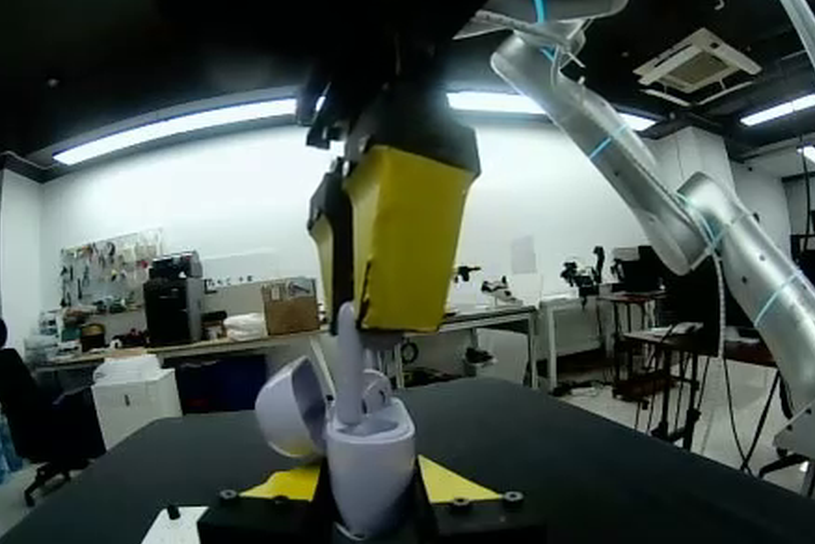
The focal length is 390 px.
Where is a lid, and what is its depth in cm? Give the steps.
Location: (294, 403)
Endpoints: (291, 362), (291, 457)
Apparent span = 457 - 362 = 95 px
True span: about 2.7 cm
Distance from the camera = focal length * true span / apparent span = 390 * 2.7 / 95 = 11.1 cm
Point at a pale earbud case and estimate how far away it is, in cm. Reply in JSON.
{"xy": [369, 474], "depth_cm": 9.3}
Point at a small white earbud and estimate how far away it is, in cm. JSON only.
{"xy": [348, 364], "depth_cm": 9.6}
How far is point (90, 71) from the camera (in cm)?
227.0
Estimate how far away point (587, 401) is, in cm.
258.2
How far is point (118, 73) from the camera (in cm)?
238.3
